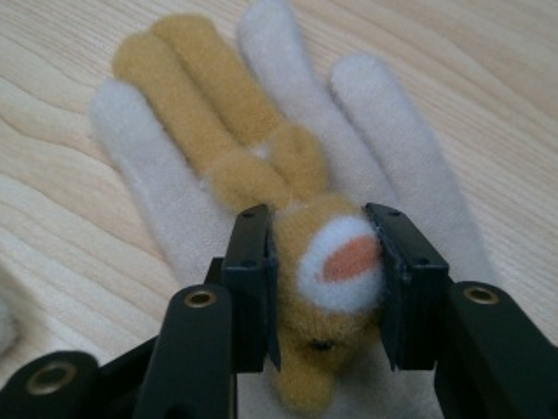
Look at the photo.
Depth to pixel column 79, row 180, please. Reply in plain English. Maybe 130 mm.
Is pixel column 128, row 243 at a shallower depth than pixel column 510, row 67? yes
What's the camera depth reading for pixel column 483, row 175? Reply in plain English. Somewhere near 133 mm.
